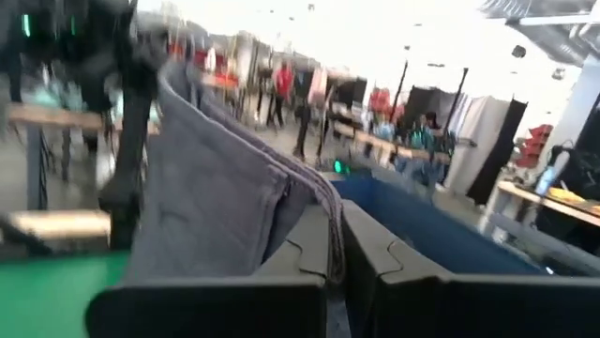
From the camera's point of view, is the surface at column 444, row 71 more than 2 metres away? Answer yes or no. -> Yes.
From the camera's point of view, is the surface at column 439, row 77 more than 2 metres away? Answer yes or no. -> Yes.
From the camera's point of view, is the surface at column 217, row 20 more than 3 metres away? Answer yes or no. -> Yes.
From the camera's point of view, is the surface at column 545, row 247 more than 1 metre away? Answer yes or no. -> Yes.
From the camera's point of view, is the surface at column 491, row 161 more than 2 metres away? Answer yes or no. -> Yes.
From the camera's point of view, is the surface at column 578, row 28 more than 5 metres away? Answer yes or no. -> No.
